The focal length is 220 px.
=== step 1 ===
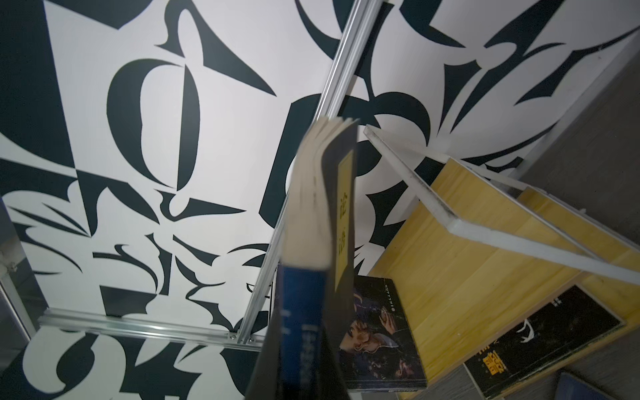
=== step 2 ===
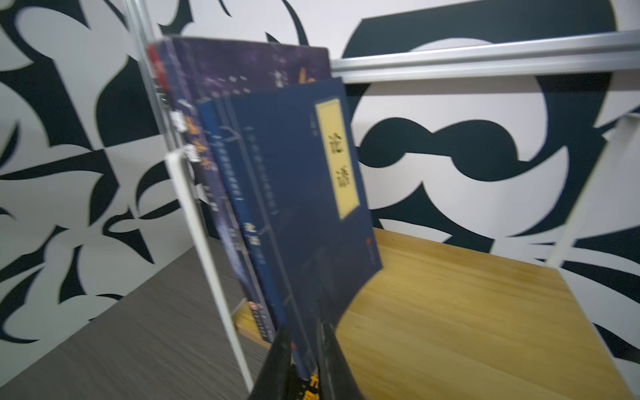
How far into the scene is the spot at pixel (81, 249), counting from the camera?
Approx. 18.9 inches.

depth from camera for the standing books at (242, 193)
Approx. 4.9 inches.

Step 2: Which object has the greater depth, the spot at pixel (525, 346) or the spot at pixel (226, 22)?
The spot at pixel (226, 22).

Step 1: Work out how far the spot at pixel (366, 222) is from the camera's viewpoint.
Approx. 21.2 inches.

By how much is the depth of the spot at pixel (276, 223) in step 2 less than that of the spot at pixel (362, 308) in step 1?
8.1 inches.

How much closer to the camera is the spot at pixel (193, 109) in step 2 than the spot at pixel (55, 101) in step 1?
9.1 inches.

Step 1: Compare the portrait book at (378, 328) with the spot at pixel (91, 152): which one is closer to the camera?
The portrait book at (378, 328).

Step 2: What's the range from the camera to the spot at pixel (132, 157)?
Approx. 21.1 inches.

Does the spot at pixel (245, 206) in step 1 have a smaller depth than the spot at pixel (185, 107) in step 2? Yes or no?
No.

